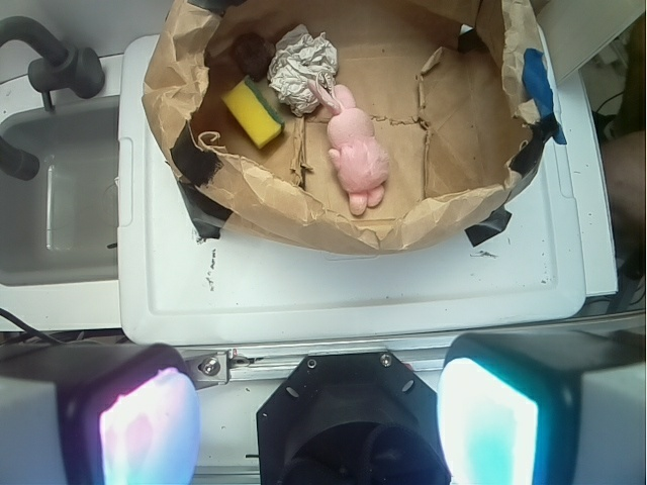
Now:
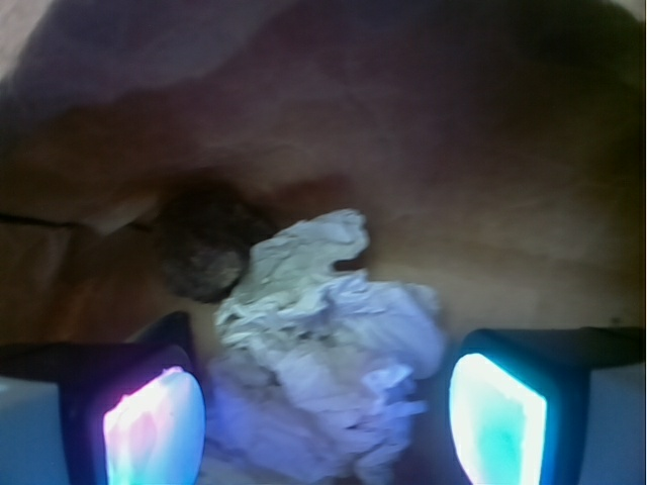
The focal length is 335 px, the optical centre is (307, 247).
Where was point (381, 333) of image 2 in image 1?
[319, 45]
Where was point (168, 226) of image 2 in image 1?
[241, 47]
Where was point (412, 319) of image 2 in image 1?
[325, 43]
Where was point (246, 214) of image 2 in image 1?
[266, 40]
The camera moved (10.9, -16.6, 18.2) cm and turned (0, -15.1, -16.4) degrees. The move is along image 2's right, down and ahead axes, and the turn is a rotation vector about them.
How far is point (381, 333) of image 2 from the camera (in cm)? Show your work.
Same point in image 1: (319, 45)
Lens distortion: small
Corrected for the turn = (319, 45) rotated by (0, 15.1, 16.4) degrees = (471, 56)
Shift in y = 56 - 333 = -277 px
Pixels from centre = 56 - 247 = -191 px
Depth = (focal length * move down - pixels from centre * move ahead) / shift = (335 * (-16.6) - (-191) * 18.2) / (-277) = (-5561 - (-3476.2)) / (-277) = -2084.8 / (-277) = 7.5 cm
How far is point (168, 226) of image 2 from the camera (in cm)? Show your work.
Same point in image 1: (241, 47)
Lens distortion: too large to triangulate
Depth by eye: about 9.9 cm
